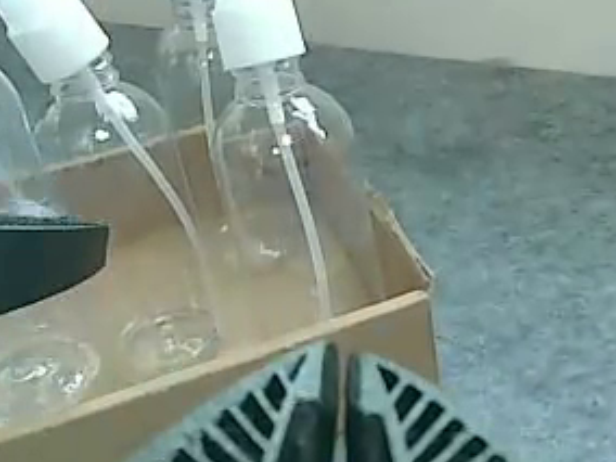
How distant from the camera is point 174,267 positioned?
0.384 m

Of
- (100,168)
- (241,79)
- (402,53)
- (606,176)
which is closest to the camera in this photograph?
(241,79)

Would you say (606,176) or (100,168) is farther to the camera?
(606,176)

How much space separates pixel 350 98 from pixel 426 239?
0.461ft

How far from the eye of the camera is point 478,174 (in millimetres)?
409

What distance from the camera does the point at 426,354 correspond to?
0.938 feet

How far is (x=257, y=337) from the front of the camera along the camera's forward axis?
1.107 feet

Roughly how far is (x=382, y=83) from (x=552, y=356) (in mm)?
232

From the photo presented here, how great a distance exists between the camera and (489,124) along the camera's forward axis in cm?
44.6

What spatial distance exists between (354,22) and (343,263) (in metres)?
0.274

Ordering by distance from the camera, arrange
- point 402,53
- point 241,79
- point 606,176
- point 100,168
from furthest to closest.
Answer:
1. point 402,53
2. point 606,176
3. point 100,168
4. point 241,79

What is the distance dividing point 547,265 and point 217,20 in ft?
0.517

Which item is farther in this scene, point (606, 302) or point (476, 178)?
point (476, 178)

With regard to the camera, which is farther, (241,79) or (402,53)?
(402,53)

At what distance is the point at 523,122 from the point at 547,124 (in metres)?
0.012

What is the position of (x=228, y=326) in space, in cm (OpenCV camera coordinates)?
(-2.7, 3.3, 34.5)

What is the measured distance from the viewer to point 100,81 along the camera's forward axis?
0.291 metres

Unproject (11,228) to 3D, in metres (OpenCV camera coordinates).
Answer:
(-0.058, -0.001, 0.203)

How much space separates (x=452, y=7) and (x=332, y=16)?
0.255 feet

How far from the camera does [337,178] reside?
0.277 meters

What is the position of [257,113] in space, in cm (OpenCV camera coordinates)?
(-1.4, -3.2, 26.9)

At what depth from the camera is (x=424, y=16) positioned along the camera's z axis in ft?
1.673

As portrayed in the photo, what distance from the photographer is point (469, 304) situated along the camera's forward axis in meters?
0.337
